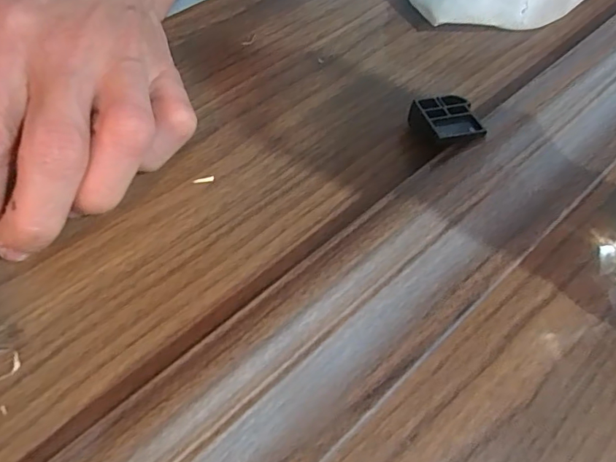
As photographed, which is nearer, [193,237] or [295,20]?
[193,237]

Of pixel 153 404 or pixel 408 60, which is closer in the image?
pixel 153 404

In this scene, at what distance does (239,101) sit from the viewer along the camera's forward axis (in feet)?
0.668

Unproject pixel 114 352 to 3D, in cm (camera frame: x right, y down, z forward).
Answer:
(-6.2, 3.8, 14.7)

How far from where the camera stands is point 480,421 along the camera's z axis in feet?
0.487

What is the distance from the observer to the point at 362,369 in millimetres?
148

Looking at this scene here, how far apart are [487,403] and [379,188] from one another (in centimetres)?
8.2

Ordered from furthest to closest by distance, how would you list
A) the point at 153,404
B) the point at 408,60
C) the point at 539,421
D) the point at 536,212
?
the point at 408,60 > the point at 536,212 > the point at 539,421 > the point at 153,404

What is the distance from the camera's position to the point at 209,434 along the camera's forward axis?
13.0cm

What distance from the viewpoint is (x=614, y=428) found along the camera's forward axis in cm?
15.2

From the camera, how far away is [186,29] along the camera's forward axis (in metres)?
0.226

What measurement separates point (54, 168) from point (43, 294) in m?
0.046

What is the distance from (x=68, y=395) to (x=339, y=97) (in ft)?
0.518

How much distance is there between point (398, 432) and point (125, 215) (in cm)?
11.7

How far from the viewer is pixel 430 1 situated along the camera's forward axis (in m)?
0.233

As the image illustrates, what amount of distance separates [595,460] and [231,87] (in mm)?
186

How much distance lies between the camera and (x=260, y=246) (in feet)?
0.557

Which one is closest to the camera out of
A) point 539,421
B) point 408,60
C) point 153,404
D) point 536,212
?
point 153,404

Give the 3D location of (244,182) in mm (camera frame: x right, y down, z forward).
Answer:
(-26, -20, 183)

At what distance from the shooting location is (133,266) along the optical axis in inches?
6.34

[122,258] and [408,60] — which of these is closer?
[122,258]

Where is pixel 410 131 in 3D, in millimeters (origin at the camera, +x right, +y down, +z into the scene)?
(43, -44, 203)

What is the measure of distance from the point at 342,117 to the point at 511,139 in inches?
2.67
